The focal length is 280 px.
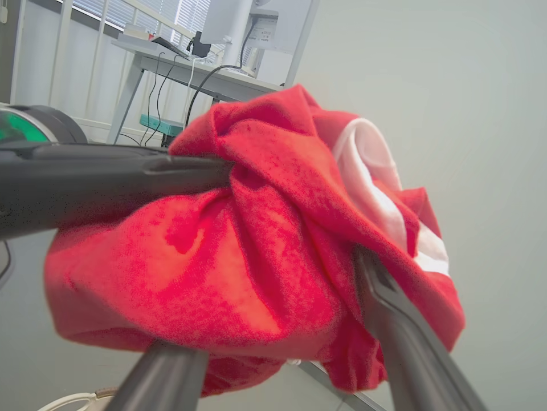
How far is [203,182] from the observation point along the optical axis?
0.309 ft

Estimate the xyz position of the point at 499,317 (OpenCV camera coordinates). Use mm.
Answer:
(466, 231, 542)

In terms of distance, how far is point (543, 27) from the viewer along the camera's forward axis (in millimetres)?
469

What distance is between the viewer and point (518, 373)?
0.528 metres

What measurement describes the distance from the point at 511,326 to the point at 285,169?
2.303ft

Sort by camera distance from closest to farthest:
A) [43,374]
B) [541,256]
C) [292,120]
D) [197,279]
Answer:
[197,279], [292,120], [541,256], [43,374]

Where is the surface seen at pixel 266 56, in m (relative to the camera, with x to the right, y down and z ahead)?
(-0.023, -0.477, 0.896)

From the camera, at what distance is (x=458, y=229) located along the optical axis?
1.877 ft

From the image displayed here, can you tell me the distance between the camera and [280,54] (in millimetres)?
857

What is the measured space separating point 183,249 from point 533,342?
0.739 metres

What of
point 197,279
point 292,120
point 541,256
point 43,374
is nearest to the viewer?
point 197,279

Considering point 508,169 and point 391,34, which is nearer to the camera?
point 508,169

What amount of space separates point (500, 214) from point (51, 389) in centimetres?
97.8

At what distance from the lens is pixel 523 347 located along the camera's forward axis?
52.2cm

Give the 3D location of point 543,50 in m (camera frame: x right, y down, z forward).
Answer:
(0.504, -0.290, 0.473)

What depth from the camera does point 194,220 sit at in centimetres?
8.9

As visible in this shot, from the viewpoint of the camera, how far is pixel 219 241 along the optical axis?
85 mm

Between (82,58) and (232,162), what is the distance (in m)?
2.234

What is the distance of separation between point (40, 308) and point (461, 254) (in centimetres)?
103.4

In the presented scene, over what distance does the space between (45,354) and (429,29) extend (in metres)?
1.110

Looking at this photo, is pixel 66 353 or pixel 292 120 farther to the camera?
pixel 66 353

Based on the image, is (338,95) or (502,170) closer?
(502,170)

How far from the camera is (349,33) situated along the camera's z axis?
664 millimetres
